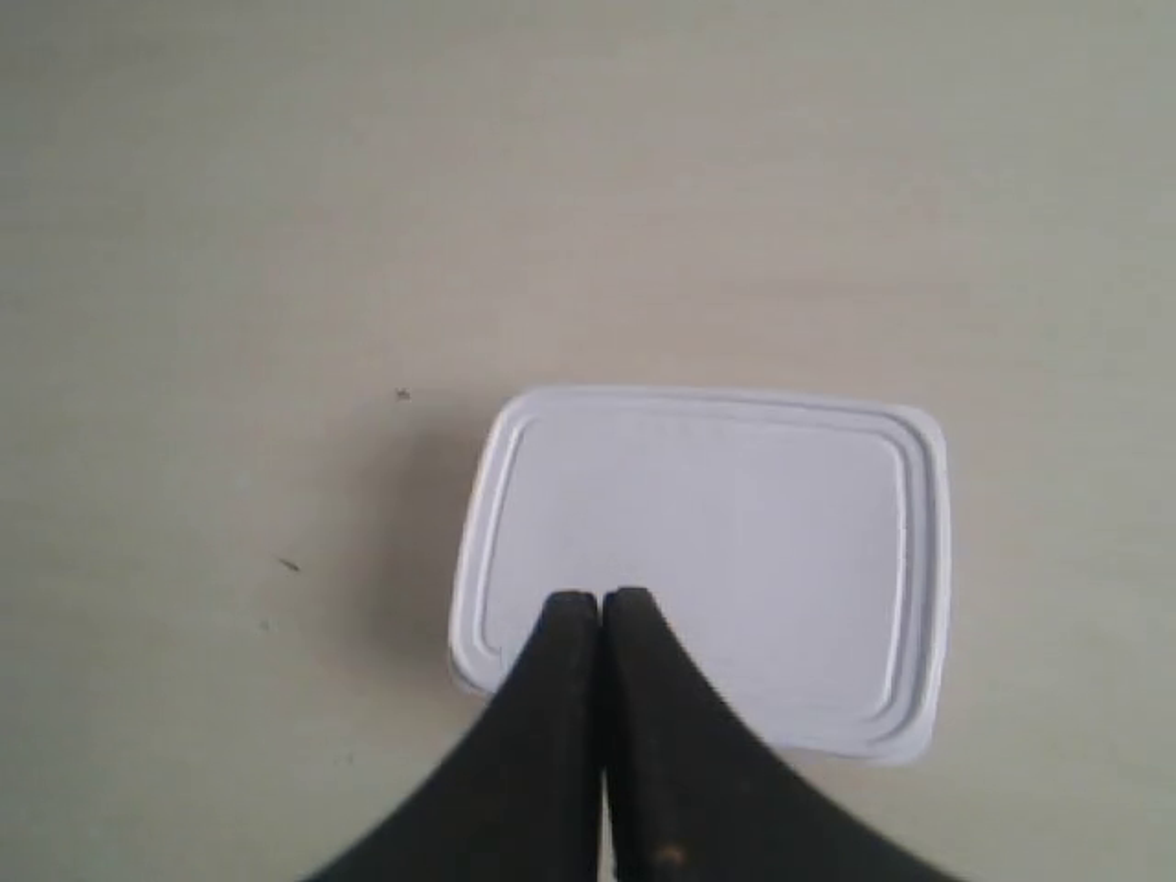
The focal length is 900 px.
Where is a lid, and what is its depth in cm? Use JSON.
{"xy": [778, 519], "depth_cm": 34.6}
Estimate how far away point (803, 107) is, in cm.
49.3
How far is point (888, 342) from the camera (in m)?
0.428
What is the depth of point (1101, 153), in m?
0.433
